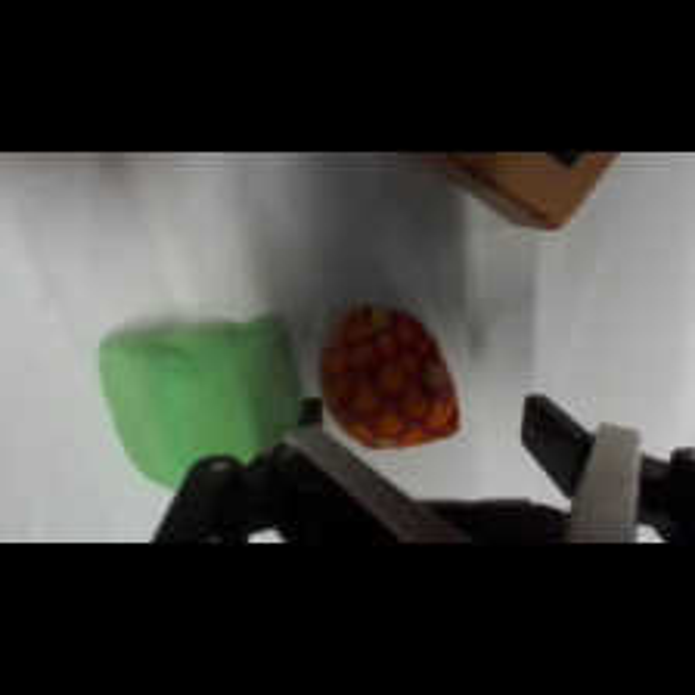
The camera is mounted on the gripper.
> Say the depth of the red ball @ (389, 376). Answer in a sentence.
The camera is separated from the red ball @ (389, 376) by 166mm.
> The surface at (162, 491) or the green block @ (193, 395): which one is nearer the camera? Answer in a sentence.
Depth-wise, of the surface at (162, 491) and the green block @ (193, 395), the nearer is the green block @ (193, 395).
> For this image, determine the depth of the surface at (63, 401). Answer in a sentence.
From the viewpoint of this photo, the surface at (63, 401) is 213mm away.
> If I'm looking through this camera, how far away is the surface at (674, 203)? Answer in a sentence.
The surface at (674, 203) sits 182mm from the camera.
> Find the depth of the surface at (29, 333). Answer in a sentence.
In this image, the depth of the surface at (29, 333) is roughly 199mm.
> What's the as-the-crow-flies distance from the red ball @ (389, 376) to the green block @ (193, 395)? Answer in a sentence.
The distance separating the red ball @ (389, 376) and the green block @ (193, 395) is roughly 88mm.
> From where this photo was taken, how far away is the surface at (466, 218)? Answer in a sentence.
Along the camera's viewing axis, the surface at (466, 218) is 183mm out.
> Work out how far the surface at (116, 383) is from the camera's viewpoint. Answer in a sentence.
The camera is separated from the surface at (116, 383) by 185mm.
